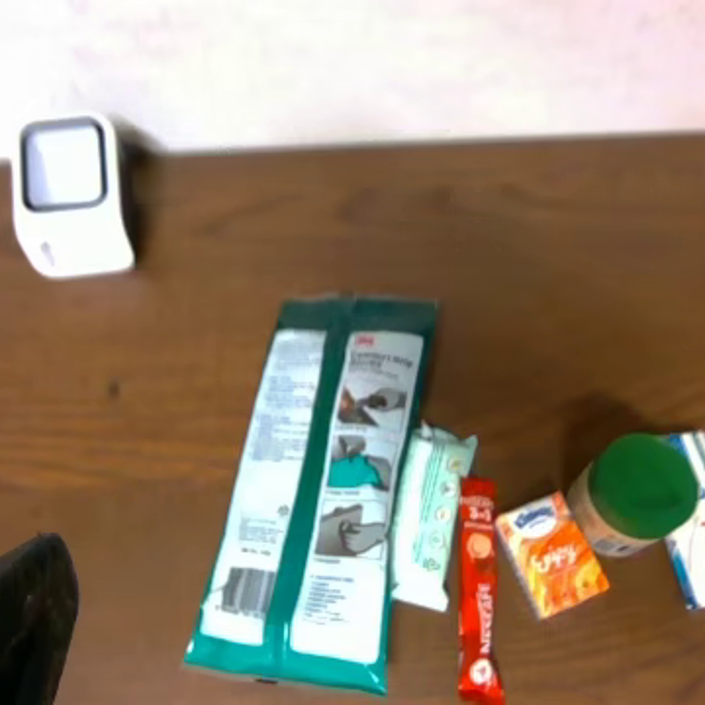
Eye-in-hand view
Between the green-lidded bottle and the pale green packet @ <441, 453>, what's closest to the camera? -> green-lidded bottle
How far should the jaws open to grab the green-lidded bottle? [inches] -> 3.3
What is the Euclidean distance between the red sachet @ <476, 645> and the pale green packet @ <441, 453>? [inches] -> 5.2
